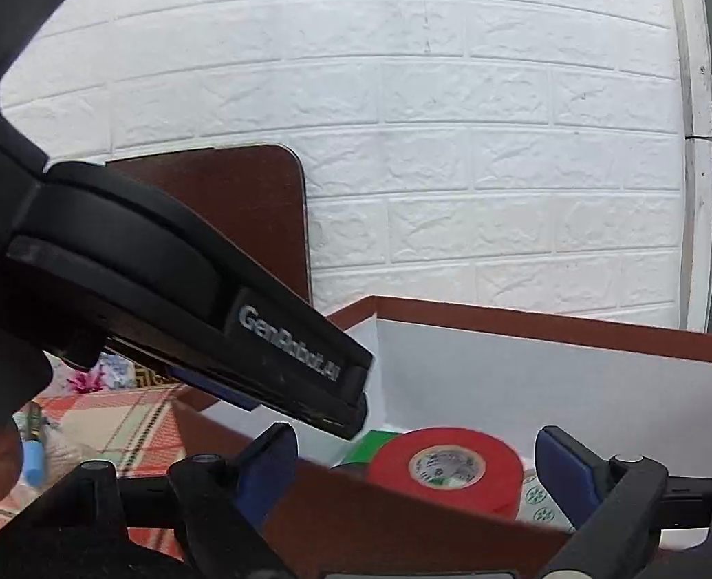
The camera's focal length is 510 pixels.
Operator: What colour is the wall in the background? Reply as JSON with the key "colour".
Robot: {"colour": "white"}
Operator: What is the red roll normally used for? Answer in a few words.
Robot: Sticking or wrapping things
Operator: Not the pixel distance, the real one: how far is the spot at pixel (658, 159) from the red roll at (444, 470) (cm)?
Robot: 51.6 centimetres.
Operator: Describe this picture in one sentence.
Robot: A black gripper is held near an open box with a roll of tape inside, in front of a wall with a brick pattern.
